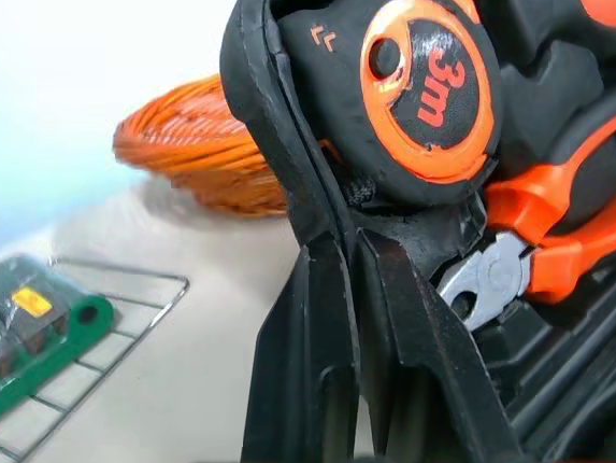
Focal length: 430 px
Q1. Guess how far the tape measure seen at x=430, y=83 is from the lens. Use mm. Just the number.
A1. 99

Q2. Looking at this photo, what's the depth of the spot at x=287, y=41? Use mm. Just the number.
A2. 86

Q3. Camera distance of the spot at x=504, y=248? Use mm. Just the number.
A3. 118

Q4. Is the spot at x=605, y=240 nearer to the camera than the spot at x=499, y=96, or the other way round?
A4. spot at x=499, y=96

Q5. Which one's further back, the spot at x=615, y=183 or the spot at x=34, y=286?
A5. spot at x=34, y=286

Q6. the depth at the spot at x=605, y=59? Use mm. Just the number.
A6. 128

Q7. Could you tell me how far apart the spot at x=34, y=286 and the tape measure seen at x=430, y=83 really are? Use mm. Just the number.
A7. 225

